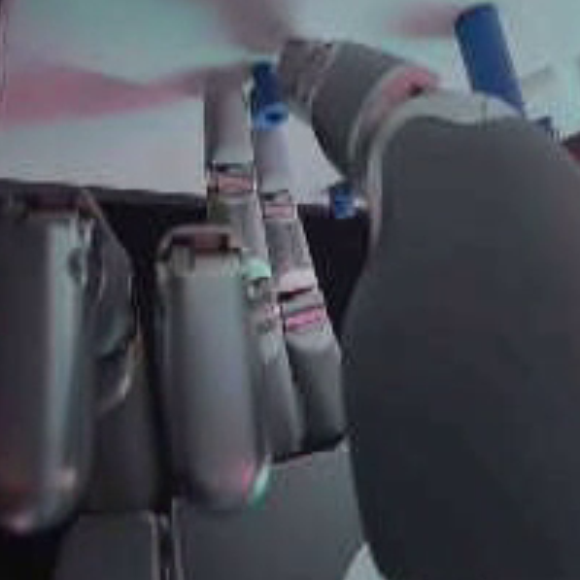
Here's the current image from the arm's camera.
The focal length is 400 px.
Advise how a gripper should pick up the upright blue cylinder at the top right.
Close the fingers gently around its sides and lift it straight up.

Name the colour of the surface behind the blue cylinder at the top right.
Whitish.

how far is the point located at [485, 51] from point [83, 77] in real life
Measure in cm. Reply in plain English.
They're about 13.1 cm apart.

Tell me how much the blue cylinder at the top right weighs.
Can't tell from the photo.

